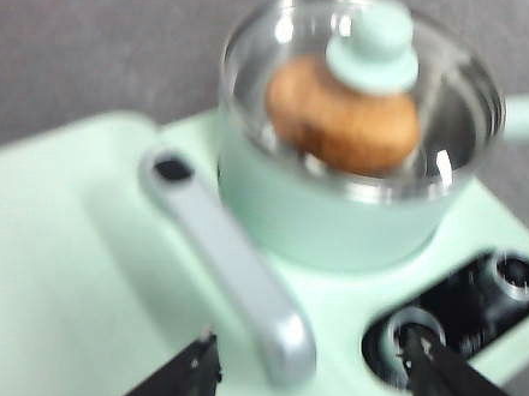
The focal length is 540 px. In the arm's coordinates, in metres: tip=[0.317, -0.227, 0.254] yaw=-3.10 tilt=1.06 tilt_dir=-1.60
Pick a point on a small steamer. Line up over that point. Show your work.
Small steamer: at (336, 199)
Spot straight below the gripper: below the image
Error right in the image: about 0.020 m
Error up in the image: about 0.123 m
Image right, in the arm's axes = (cos(yaw), sin(yaw)) = (cos(-3.10), sin(-3.10)) = (-0.999, -0.042)
Image up, in the arm's axes = (-sin(yaw), cos(yaw)) = (0.042, -0.999)
Move = error right * image right + error up * image up = 0.020 * (-0.999, -0.042) + 0.123 * (0.042, -0.999) = (-0.015, -0.124) m
New position = tip + move = (0.317, -0.227) + (-0.015, -0.124) = (0.302, -0.351) m
Length of the move = sqrt((-0.015)^2 + (-0.124)^2) = 0.125 m
Lined up before moving (within 0.02 m)? 0.125 >= 0.02, so no
